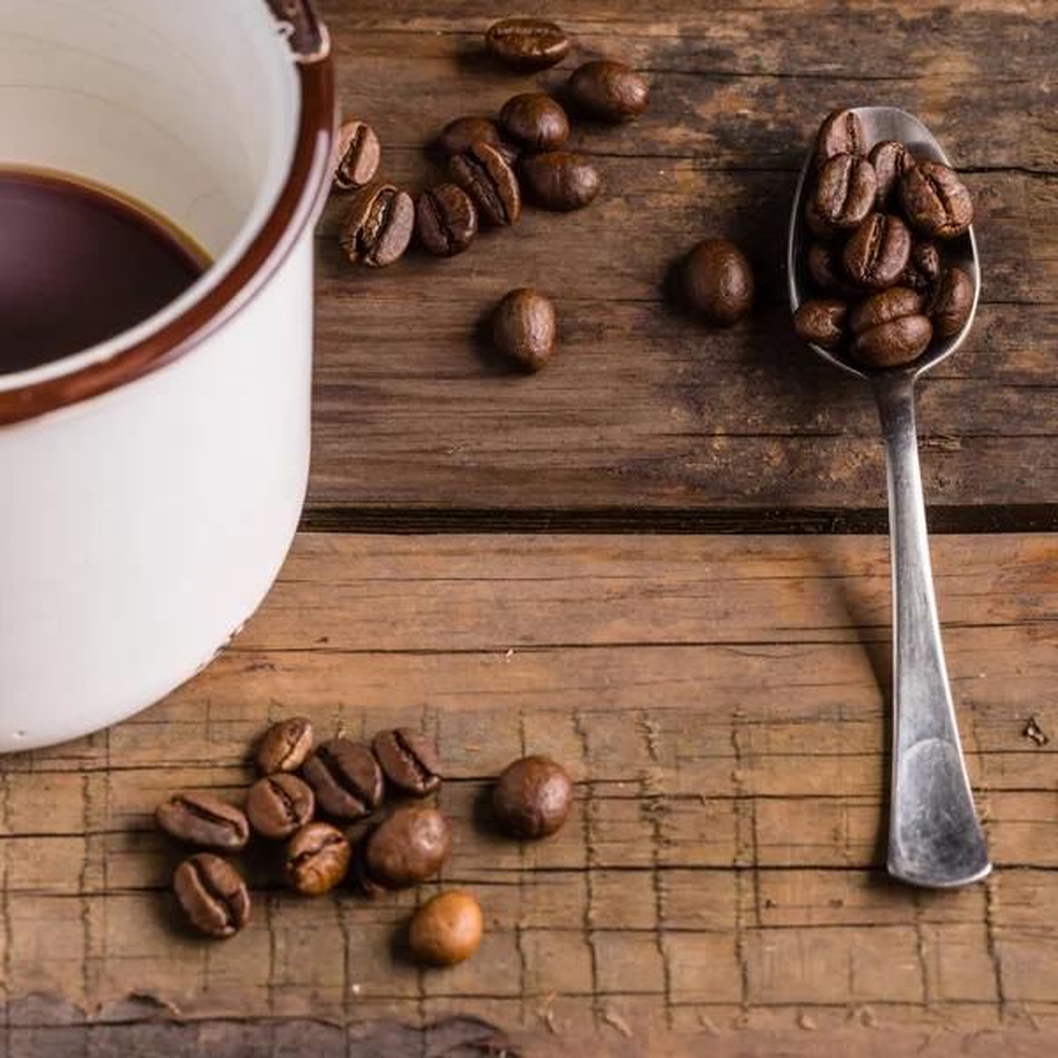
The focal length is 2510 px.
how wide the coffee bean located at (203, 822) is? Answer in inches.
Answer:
0.3 in
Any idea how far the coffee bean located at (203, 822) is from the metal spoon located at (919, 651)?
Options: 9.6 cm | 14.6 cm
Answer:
9.6 cm
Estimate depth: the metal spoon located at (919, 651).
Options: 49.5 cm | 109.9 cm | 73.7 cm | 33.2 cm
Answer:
33.2 cm
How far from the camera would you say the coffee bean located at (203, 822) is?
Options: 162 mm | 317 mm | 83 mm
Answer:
317 mm
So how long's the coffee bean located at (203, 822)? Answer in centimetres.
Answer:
1.2 cm
